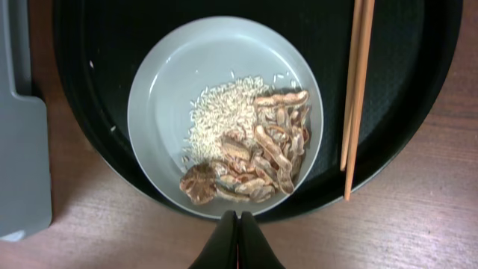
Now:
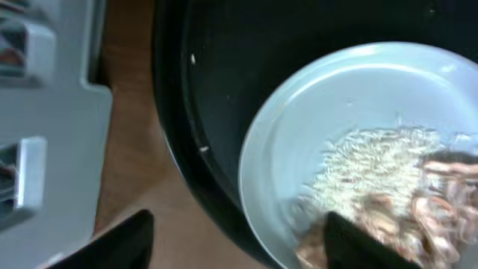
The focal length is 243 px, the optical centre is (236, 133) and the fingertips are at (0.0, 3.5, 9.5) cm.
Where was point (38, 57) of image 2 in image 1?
out of view
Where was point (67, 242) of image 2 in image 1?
[27, 223]
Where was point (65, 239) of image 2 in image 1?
[24, 221]
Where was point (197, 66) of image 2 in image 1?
[95, 68]
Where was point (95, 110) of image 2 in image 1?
[30, 115]
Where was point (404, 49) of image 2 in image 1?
[219, 22]
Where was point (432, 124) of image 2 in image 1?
[255, 72]
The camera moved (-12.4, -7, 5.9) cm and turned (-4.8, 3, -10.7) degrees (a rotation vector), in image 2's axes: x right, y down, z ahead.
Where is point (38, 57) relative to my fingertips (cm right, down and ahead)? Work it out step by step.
Match in image 1: out of view, so can't triangulate
Estimated depth ~ 15.3 cm
Right of the camera ~ -12.7 cm
Down from the camera ~ -4.9 cm
From the fingertips = (right, down, depth) - fingertips = (-12.7, -4.9, 15.3) - (0.0, 3.5, 9.5) = (-12.7, -8.4, 5.8) cm
Between the fingers? no
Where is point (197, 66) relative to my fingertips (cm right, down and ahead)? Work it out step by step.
Match in image 1: (95, 68)
Lens distortion: small
Corrected for the turn = (95, 68) rotated by (4.8, -3, 10.7) degrees = (90, 15)
Shift in x = 90 - 197 = -107 px
Pixels from centre = 90 - 236 = -146 px
Depth = (focal length * move right - pixels from centre * move ahead) / shift = (243 * (-12.4) - (-146) * 5.9) / (-107) = (-3013.2 - (-861.4)) / (-107) = -2151.8 / (-107) = 20.1 cm
Right of the camera = (x - centre x) * depth / focal length = (197 - 236) * 20.1 / 243 = -3.2 cm
Down from the camera = (y - centre y) * depth / focal length = (66 - 133) * 20.1 / 243 = -5.5 cm
From the fingertips = (right, down, depth) - fingertips = (-3.2, -5.5, 20.1) - (0.0, 3.5, 9.5) = (-3.2, -9.0, 10.6) cm
Between the fingers? no
